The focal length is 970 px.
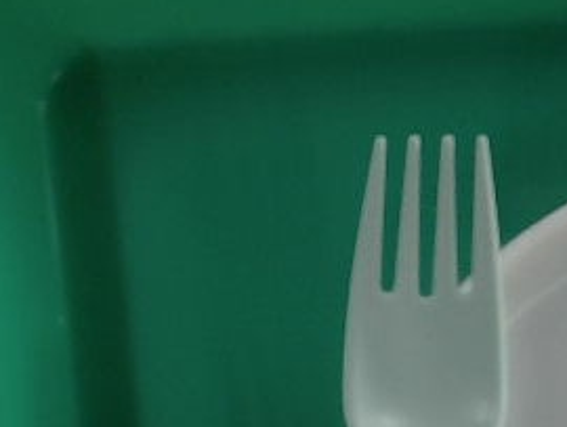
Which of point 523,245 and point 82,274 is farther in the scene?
point 82,274

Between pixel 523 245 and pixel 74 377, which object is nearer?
pixel 523 245

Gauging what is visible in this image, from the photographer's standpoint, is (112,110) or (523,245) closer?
(523,245)

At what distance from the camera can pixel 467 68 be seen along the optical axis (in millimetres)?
191

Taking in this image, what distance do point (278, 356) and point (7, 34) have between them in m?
0.075

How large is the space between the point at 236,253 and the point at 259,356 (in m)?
0.021

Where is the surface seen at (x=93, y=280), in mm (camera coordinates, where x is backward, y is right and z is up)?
(-190, -36, -13)

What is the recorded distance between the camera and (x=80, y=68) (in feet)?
0.628

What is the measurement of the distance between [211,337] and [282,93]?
0.161 feet

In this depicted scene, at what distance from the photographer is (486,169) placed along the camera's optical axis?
0.621ft

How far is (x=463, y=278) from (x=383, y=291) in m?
0.016

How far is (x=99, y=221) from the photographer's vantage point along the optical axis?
191 millimetres

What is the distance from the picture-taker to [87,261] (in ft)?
0.624

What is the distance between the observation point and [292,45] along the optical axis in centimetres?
19.1

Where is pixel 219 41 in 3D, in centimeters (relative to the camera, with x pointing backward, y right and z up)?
(-19.2, -1.2, 3.2)

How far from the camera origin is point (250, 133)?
19.2 cm

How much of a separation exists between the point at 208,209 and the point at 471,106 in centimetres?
5.5

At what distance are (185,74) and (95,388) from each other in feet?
0.205

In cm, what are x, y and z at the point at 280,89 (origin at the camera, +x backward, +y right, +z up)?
(-19.2, 0.0, 2.4)

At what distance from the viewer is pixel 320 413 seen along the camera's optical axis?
7.42 inches

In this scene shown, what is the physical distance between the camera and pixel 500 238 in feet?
0.622
